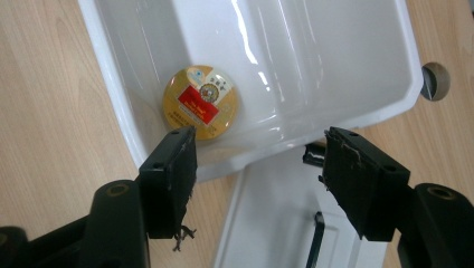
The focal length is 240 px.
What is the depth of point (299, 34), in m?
0.272
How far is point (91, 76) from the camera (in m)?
0.236
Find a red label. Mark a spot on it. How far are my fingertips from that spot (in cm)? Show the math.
Where the fingertips would meet: pixel (255, 147), depth: about 11.2 cm
Red label: pixel (201, 108), depth: about 22.7 cm
Forward = object depth - fingertip depth = 22.7 - 11.2 = 11.5 cm
Right of the fingertips: about -4.1 cm
Down from the fingertips: about -3.0 cm
Total distance = sqrt(forward^2 + right^2 + down^2) = sqrt(11.5^2 + (-4.1)^2 + (-3.0)^2) = 12.6 cm
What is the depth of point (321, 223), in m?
0.214
